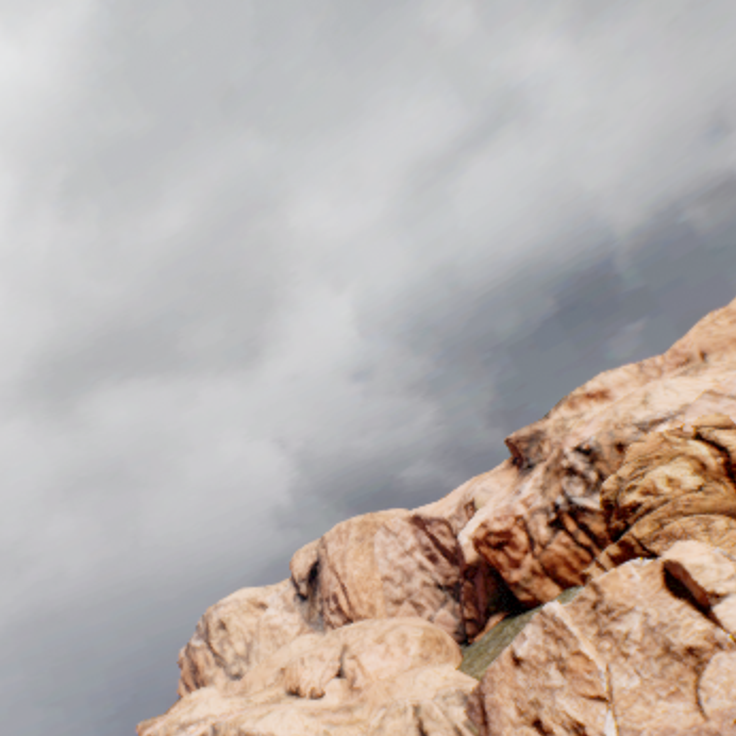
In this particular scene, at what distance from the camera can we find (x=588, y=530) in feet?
246

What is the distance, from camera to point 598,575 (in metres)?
29.4

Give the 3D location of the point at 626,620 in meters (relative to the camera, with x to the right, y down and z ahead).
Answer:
(9.24, 9.36, 25.09)

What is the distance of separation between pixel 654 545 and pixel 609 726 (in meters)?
8.28

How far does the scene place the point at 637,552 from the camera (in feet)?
92.1

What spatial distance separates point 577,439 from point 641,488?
54117mm

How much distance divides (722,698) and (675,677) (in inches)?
63.6

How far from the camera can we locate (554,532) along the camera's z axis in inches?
3067

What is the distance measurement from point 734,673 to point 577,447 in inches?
2293

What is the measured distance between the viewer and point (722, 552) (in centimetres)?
2443

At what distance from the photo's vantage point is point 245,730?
64503 millimetres

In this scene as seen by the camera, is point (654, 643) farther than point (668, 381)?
No

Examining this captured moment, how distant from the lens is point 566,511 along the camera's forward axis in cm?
7622

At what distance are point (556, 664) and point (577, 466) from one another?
57481 mm

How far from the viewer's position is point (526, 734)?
75.8ft

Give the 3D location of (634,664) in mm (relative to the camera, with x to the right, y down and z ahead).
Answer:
(9206, 10569, 24022)

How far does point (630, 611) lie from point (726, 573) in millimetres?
3505

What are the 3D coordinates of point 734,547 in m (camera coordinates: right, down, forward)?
(13.16, 6.78, 25.86)

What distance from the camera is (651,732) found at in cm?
2209
